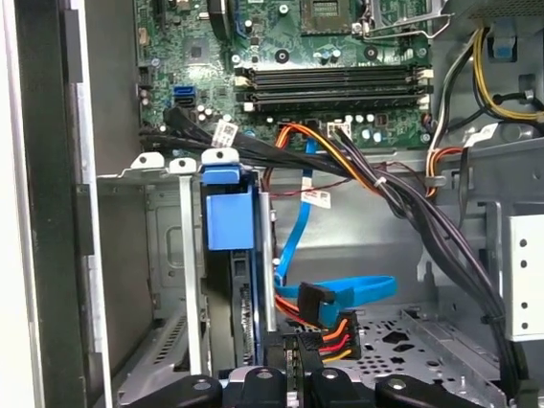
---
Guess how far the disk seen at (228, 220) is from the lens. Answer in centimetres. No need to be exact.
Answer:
Approximately 18cm.
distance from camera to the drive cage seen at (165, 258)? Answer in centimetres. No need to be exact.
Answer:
Approximately 33cm.
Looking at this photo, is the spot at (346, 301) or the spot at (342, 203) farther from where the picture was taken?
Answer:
The spot at (342, 203).
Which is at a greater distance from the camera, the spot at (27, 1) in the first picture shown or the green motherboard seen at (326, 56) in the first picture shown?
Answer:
The green motherboard seen at (326, 56) in the first picture shown.
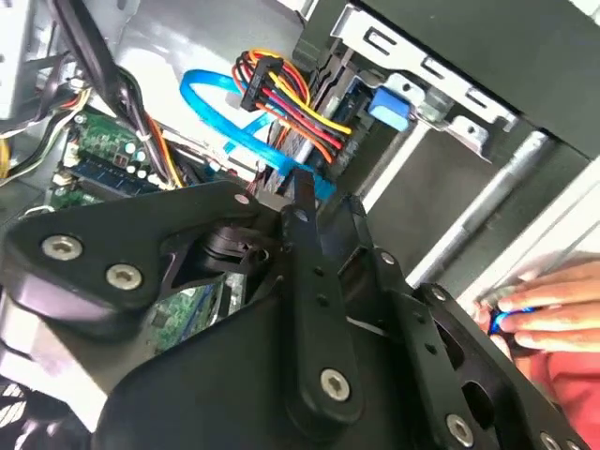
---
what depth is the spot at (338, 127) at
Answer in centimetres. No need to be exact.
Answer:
Approximately 16cm.
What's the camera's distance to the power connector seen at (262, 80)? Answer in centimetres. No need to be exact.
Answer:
Approximately 16cm.
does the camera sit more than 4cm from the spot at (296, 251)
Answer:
Yes.
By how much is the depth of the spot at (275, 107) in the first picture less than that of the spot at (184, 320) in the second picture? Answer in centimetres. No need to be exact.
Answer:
10cm.
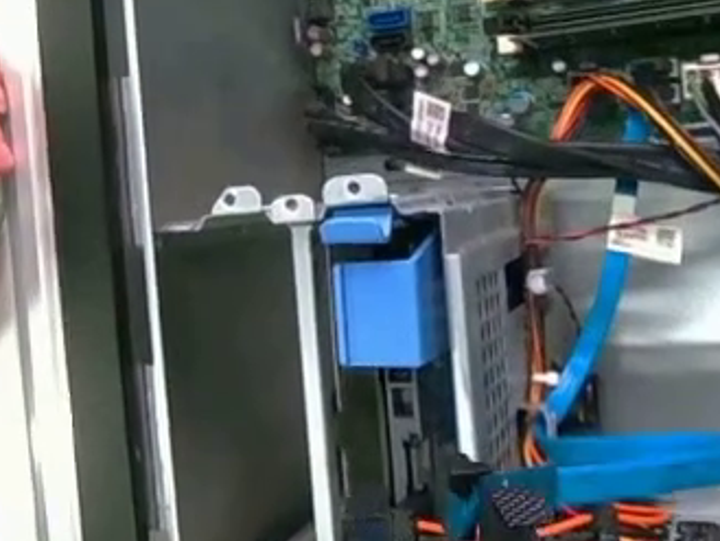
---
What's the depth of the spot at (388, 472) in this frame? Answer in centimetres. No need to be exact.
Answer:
Approximately 23cm.
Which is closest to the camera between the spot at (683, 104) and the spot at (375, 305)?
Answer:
The spot at (375, 305).
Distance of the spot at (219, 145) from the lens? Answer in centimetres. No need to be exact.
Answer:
Approximately 28cm.
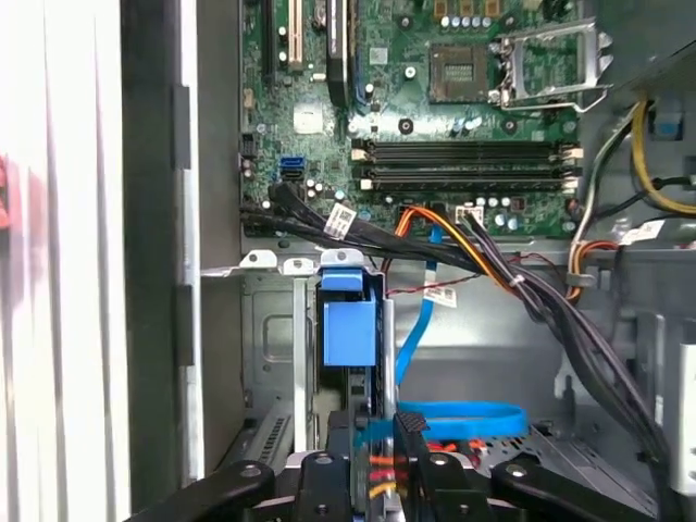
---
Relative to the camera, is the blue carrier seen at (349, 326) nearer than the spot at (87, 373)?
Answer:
Yes.
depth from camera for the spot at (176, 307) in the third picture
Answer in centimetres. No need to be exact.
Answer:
Approximately 26cm.
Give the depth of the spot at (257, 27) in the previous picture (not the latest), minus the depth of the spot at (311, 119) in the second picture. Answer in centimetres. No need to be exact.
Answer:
16cm.
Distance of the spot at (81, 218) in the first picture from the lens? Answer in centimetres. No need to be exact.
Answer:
Approximately 17cm.
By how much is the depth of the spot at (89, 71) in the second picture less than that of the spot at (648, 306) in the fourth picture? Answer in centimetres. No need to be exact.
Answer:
5cm.
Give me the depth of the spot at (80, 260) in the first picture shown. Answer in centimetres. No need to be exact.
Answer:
Approximately 17cm.
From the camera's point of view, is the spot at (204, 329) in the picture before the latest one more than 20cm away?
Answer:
Yes.
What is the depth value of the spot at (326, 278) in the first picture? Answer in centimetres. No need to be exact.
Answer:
Approximately 35cm.
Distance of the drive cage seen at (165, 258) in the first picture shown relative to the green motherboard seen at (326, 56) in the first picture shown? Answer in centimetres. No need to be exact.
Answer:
Approximately 22cm.
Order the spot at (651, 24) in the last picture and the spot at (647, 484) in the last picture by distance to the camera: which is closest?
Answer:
The spot at (647, 484) in the last picture.
